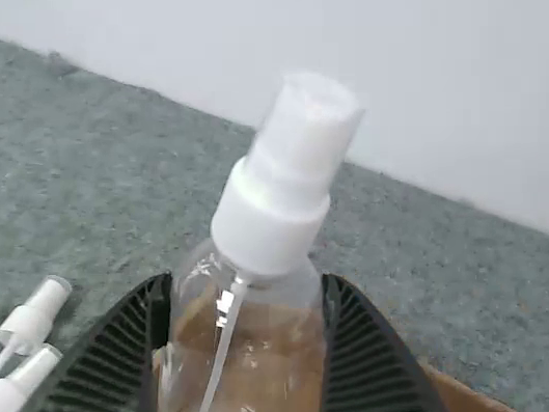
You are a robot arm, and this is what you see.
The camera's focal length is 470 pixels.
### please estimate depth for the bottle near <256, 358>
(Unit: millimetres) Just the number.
119

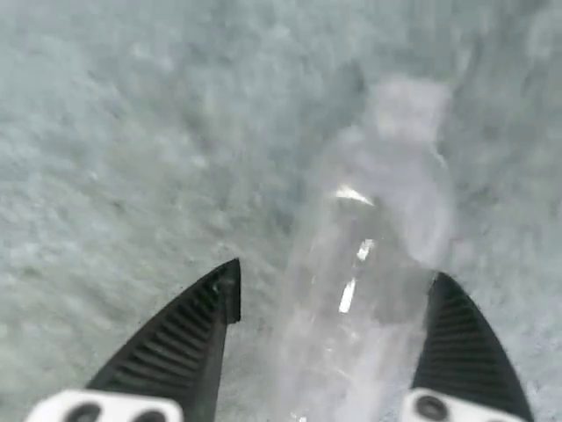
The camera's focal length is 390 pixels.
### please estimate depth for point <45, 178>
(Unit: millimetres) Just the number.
129

